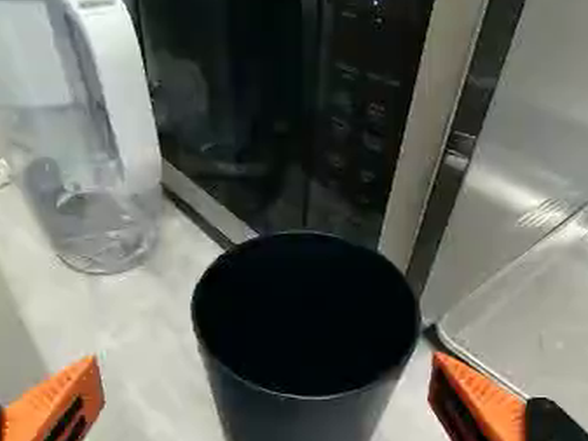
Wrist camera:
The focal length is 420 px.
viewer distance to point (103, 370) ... 313 mm.
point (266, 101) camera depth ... 291 mm.
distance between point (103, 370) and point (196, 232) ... 192 mm.
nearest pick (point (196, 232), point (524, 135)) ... Point (524, 135).
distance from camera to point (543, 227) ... 409 mm.
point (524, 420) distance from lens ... 123 mm.
